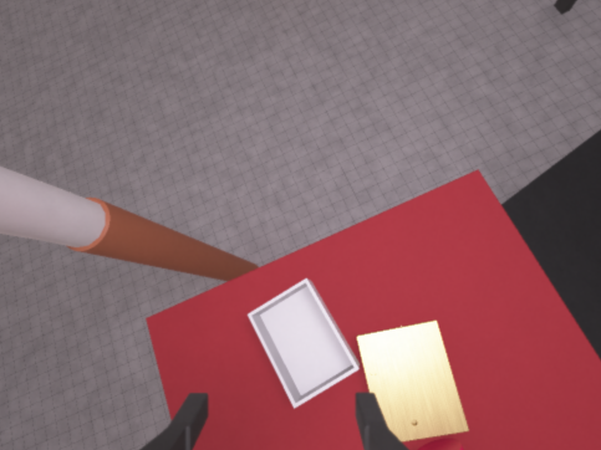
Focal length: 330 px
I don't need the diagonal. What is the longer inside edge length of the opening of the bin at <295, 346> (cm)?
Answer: Approx. 11.7 cm
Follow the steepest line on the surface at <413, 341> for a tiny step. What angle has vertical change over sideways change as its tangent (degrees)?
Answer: Approx. 0 degrees
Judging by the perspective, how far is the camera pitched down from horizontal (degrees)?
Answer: Approx. 73 degrees
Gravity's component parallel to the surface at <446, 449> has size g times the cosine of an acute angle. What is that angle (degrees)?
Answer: Approx. 0 degrees
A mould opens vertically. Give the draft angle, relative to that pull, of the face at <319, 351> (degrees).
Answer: Approx. 90 degrees
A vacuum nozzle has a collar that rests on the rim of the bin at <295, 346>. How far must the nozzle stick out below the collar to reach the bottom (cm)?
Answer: Approx. 3.8 cm
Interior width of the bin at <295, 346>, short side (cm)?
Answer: Approx. 8.3 cm
